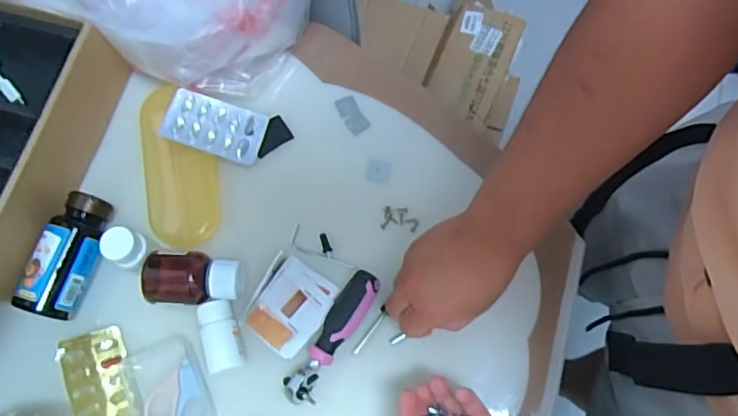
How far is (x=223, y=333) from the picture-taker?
0.466 m

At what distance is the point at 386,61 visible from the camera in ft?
4.043

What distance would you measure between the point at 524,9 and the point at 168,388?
1.305 m

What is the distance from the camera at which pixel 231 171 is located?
52.6cm

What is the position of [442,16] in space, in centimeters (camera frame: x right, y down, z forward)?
(16.9, -43.8, 125.9)

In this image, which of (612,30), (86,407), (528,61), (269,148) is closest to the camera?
(612,30)

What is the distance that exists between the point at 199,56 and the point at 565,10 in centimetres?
118.4

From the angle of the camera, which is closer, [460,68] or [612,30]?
[612,30]

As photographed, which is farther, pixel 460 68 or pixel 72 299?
pixel 460 68

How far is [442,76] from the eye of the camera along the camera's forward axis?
112.6cm

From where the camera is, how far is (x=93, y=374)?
1.539 feet

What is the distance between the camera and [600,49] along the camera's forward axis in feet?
0.978

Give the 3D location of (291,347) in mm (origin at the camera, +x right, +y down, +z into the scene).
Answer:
(-68, 122, 483)

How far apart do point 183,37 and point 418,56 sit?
81.9 cm

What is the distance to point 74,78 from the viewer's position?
494 millimetres

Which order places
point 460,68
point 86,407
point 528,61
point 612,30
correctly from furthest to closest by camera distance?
1. point 528,61
2. point 460,68
3. point 86,407
4. point 612,30

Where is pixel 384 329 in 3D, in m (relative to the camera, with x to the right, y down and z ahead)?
(0.014, 0.107, 0.486)

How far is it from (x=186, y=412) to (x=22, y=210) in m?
0.219

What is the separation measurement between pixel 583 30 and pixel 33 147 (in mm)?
438

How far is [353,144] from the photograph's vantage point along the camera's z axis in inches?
21.40

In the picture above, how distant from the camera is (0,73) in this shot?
0.541m

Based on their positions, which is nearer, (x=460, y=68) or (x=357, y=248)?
(x=357, y=248)

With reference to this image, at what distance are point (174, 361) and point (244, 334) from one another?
6.6 cm
